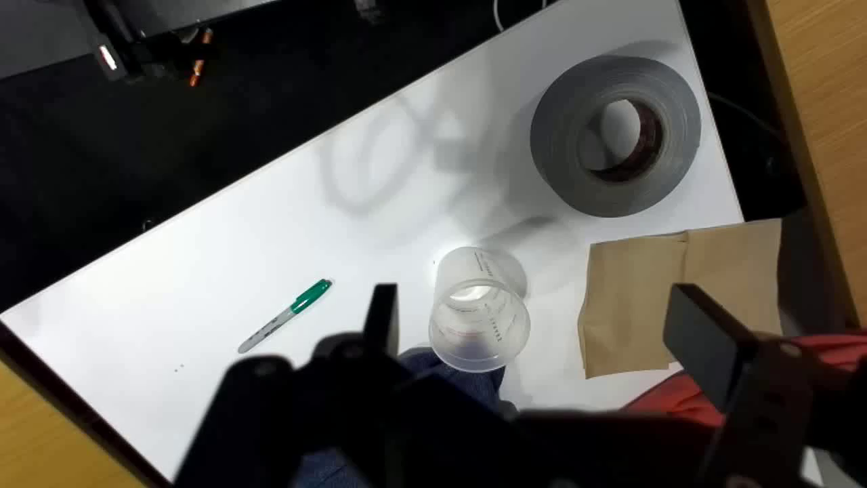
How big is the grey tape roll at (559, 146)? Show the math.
Physical span ≈ 16.7 cm
Opposite edges: (559, 76), (672, 189)
Span in pixels = √((672 - 559)² + (189 - 76)²) = 160 px
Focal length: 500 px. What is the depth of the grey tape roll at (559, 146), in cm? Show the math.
Distance from the camera = focal length × physical span / span in pixels = 500 × 16.7 / 160 = 52.2 cm
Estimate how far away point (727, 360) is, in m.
0.127
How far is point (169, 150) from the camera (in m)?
1.276
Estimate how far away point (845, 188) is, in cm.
56.0
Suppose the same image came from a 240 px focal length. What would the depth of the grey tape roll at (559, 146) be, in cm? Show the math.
Distance from the camera = focal length × physical span / span in pixels = 240 × 16.7 / 160 = 25.1 cm
